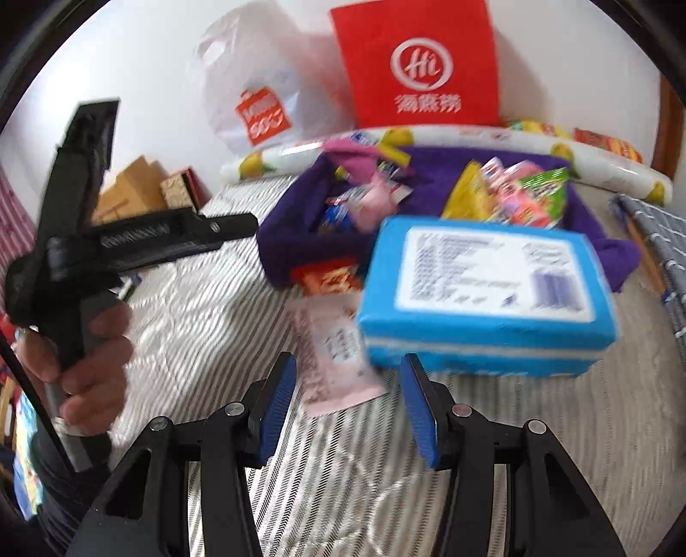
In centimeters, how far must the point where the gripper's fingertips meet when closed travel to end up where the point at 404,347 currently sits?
3.3

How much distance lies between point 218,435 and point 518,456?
0.306 ft

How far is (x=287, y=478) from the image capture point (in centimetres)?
13.3

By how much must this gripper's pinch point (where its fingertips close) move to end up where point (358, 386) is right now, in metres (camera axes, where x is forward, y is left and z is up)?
(0.035, -0.005, -0.025)

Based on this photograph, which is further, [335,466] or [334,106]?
[334,106]

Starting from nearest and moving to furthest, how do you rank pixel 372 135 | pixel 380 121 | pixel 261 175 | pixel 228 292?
pixel 228 292, pixel 372 135, pixel 380 121, pixel 261 175

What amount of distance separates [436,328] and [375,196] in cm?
15.7

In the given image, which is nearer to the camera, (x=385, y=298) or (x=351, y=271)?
(x=385, y=298)

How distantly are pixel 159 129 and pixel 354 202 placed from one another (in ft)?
2.52

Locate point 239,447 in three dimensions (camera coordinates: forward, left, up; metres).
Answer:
(0.063, 0.032, -0.046)

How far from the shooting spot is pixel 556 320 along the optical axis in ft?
0.34

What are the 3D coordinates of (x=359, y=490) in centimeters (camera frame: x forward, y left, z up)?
(12.2, -0.6, -11.6)

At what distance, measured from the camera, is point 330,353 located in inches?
6.34

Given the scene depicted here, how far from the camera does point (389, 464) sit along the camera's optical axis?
0.13 m

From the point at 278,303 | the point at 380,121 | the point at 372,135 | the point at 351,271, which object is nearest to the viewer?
the point at 351,271

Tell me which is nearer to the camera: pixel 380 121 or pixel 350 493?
pixel 350 493

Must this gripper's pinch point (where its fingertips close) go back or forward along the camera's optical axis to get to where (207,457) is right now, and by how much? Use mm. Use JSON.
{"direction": "back", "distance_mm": 76}

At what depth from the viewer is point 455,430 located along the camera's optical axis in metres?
0.07

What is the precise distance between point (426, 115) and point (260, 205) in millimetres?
290

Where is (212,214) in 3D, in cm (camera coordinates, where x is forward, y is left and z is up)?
(40.2, 23.8, 13.6)

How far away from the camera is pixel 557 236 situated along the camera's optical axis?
0.14 metres

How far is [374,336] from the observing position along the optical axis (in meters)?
0.14

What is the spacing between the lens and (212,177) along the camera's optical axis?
2.168 ft

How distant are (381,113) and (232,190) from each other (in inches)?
11.94

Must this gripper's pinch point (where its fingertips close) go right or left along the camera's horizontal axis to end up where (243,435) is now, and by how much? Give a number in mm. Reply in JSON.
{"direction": "left", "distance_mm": 34}

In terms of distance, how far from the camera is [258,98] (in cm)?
32.6

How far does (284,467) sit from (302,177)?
0.29m
